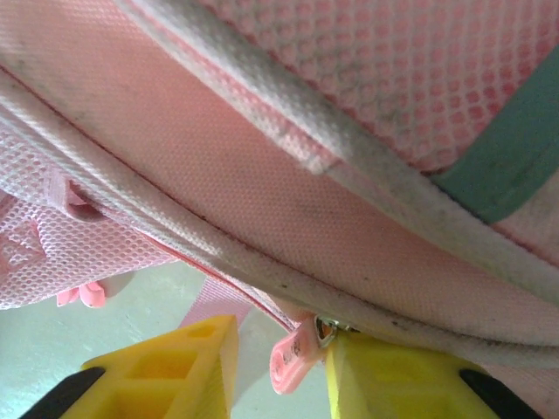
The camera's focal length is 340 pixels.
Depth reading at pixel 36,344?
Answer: Approx. 20.3 centimetres
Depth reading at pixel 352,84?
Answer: Approx. 5.1 centimetres
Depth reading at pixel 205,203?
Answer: Approx. 6.5 centimetres
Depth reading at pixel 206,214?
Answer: Approx. 6.5 centimetres
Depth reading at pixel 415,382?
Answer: Approx. 6.1 centimetres
